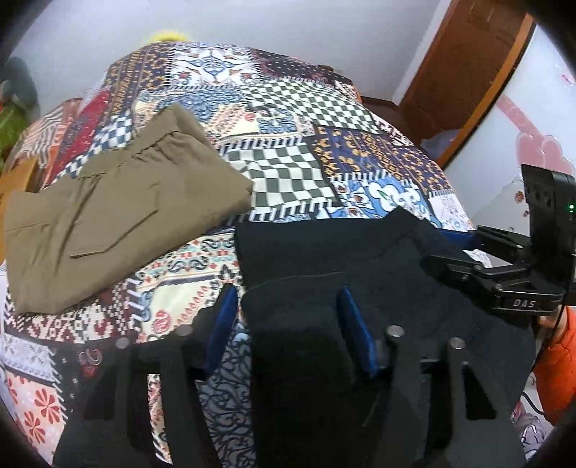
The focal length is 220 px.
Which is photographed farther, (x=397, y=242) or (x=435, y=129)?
(x=435, y=129)

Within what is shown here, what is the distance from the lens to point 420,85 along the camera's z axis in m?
1.455

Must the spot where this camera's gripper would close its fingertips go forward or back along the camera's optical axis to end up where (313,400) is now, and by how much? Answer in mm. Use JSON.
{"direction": "back", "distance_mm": 37}

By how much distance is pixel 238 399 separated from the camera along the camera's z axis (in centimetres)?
10.2

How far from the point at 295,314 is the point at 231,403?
70mm

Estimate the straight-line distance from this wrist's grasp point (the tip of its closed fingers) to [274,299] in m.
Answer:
0.011

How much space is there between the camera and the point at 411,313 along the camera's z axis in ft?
0.433

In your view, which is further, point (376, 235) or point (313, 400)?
point (376, 235)

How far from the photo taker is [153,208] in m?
0.155

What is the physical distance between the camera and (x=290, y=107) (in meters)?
0.298

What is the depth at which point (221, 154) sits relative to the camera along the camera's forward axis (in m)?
0.228

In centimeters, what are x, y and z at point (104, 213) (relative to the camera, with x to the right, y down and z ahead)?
(-17.4, -1.8, 15.4)

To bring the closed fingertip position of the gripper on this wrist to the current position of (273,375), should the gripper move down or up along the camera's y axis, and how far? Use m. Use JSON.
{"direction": "down", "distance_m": 0.043}

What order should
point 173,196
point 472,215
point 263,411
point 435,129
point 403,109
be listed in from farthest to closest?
point 403,109
point 435,129
point 472,215
point 173,196
point 263,411

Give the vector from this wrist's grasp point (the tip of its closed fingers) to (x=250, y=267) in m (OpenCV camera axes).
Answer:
(-0.028, -0.010, 0.026)

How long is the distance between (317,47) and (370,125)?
132.9 centimetres

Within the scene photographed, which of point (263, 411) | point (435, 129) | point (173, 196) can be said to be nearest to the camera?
point (263, 411)

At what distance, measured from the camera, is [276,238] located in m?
0.173

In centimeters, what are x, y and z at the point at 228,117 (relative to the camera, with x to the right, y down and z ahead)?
(-7.5, -14.1, 23.9)

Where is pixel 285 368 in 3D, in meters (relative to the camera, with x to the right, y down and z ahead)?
(-0.002, 0.074, 0.105)

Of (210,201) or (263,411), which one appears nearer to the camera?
(263,411)

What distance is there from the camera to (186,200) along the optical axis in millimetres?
164

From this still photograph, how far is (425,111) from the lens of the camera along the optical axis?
152.6 centimetres

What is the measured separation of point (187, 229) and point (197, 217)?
0.037 ft

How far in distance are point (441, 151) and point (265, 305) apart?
1730 mm

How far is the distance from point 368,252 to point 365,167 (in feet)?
0.503

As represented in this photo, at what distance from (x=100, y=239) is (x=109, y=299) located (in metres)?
0.052
